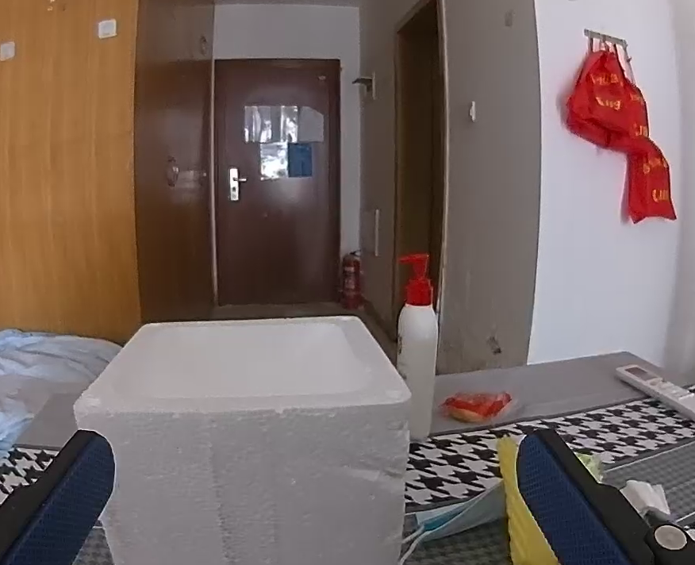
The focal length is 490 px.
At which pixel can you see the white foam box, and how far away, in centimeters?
(259, 461), 23.3 centimeters

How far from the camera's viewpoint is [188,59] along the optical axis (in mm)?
2273

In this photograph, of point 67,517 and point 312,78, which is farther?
point 312,78

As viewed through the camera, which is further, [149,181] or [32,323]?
[149,181]

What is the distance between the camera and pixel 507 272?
1688 millimetres

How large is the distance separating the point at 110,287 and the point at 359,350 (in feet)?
4.19

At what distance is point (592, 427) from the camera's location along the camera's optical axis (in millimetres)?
511

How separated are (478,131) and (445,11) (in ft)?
2.29

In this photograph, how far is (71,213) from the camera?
1.30 metres

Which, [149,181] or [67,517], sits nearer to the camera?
[67,517]

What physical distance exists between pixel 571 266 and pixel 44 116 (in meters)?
1.75

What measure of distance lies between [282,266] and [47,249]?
2.66m

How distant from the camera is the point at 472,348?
6.517 ft

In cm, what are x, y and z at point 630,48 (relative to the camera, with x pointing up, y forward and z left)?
(84.4, 141.1, -104.0)

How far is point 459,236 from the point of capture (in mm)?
2093

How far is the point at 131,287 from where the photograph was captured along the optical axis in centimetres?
138.1

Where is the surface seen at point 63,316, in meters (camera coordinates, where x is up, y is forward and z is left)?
(-0.105, 1.355, 0.895)

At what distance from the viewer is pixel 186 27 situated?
6.995ft
